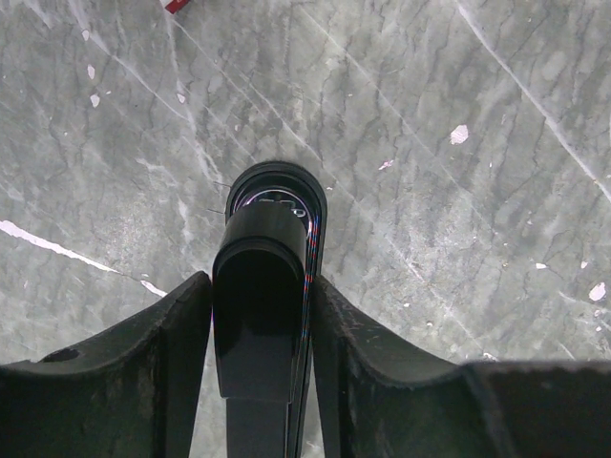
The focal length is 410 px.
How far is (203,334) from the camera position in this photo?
123 millimetres

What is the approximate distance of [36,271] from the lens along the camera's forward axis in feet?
0.596

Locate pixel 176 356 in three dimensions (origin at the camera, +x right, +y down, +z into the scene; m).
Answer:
(-0.029, 0.029, 0.091)

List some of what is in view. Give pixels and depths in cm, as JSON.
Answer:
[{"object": "stapler", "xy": [269, 239], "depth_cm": 11.4}]

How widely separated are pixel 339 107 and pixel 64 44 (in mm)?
109

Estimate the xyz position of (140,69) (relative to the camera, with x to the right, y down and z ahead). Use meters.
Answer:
(-0.064, -0.062, 0.156)

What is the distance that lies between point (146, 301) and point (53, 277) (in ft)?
0.146

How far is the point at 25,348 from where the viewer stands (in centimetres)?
19.5

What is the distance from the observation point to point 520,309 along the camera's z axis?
0.618 ft

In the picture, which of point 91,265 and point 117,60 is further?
point 91,265

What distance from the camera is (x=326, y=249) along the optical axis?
179 millimetres

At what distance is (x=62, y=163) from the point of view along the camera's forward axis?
0.167m

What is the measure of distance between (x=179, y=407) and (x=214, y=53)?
124mm

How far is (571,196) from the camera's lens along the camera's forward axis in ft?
0.566

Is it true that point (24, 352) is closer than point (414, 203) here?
No

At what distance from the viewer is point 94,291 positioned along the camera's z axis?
185 mm

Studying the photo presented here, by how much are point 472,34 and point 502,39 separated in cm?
1.1

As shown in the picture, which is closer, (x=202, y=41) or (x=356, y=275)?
(x=202, y=41)
